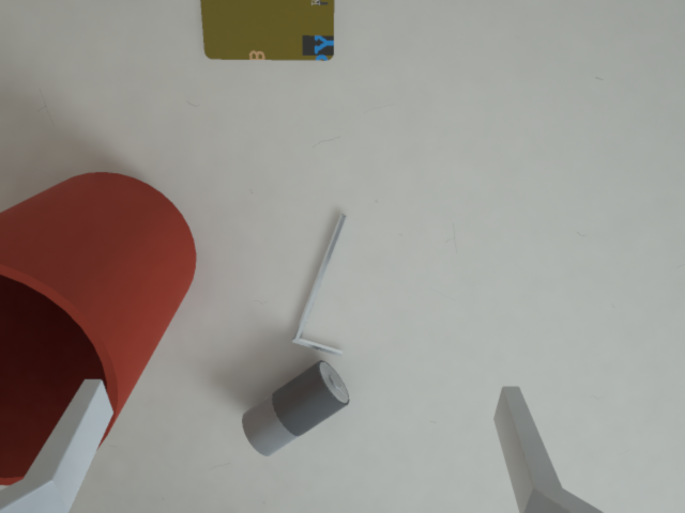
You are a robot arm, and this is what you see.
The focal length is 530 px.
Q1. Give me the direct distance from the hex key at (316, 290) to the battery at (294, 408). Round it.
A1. Around 0.06 m.

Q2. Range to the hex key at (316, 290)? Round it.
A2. Around 0.26 m.

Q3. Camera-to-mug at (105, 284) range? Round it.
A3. Around 0.16 m.

